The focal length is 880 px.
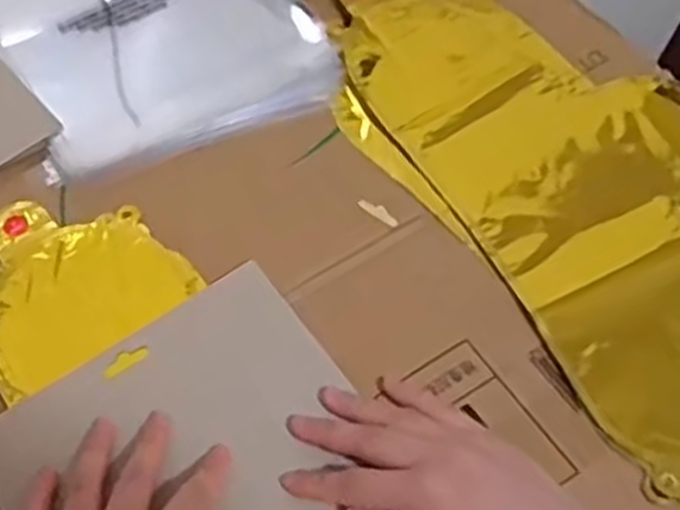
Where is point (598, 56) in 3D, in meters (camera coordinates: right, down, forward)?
(0.173, -0.137, 0.636)

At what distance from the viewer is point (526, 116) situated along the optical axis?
60.0cm

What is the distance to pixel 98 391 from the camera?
0.474 metres

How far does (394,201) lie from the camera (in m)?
0.563

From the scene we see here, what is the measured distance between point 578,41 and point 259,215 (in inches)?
10.40

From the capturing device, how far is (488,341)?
20.43 inches

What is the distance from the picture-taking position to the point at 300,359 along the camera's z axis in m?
0.498

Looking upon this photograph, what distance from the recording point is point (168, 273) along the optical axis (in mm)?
515

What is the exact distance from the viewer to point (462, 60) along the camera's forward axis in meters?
0.612

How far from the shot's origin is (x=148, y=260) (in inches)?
20.40

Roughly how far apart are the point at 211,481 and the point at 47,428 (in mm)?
96

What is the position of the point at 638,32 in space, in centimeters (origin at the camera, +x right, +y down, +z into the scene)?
(49.6, -37.9, 158.0)

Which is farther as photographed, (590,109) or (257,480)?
(590,109)

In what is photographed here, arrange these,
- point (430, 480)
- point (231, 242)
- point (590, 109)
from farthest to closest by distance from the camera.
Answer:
point (590, 109) > point (231, 242) > point (430, 480)

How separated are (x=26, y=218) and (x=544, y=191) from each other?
1.055 ft

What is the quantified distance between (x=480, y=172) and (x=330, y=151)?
0.312ft

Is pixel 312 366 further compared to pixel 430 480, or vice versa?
pixel 312 366

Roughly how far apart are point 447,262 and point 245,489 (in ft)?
0.606

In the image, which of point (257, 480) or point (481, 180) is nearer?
point (257, 480)

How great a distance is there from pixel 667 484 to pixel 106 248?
0.333m

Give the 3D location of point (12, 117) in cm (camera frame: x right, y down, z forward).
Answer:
(-22.1, -9.2, 56.0)

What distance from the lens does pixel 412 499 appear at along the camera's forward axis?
43.4 centimetres

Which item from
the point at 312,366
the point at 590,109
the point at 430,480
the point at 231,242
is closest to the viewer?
the point at 430,480
